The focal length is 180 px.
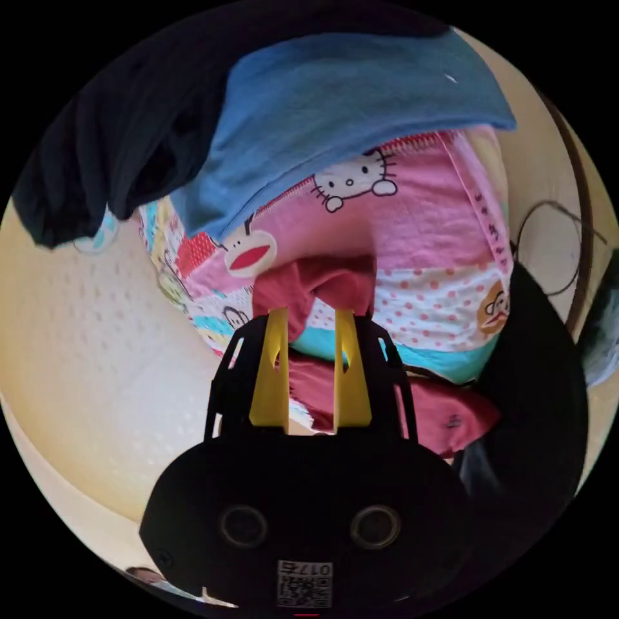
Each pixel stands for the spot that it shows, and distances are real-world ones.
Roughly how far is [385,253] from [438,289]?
2.79 inches

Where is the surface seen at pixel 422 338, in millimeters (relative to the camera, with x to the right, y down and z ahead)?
(155, 30, 214)

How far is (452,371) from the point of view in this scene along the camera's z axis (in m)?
0.21

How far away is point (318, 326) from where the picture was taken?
373 millimetres

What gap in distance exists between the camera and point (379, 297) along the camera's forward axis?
0.23 m

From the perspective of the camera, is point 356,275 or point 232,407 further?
point 356,275

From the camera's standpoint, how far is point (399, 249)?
169 millimetres

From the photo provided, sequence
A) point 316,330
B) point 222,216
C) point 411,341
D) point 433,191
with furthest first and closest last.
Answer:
point 316,330 > point 411,341 > point 222,216 > point 433,191

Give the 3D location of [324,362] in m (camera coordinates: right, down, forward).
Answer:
(0.039, 0.113, 0.436)

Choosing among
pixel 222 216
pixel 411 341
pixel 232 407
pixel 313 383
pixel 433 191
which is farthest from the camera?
pixel 313 383

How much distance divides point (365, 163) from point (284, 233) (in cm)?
16.1

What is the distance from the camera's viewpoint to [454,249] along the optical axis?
131 millimetres

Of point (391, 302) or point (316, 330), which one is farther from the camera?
point (316, 330)

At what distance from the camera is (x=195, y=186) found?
15.3 centimetres

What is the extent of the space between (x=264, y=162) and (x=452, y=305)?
0.751 feet

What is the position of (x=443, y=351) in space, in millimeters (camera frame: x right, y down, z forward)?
(184, 48, 202)

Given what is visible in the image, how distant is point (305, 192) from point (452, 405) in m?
0.41

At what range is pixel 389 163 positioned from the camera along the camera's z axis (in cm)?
12.1

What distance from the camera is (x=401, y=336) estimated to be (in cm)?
23.9

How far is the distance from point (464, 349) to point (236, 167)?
328mm

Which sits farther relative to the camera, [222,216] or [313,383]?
[313,383]

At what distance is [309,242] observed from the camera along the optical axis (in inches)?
9.58

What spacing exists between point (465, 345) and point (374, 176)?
227 mm
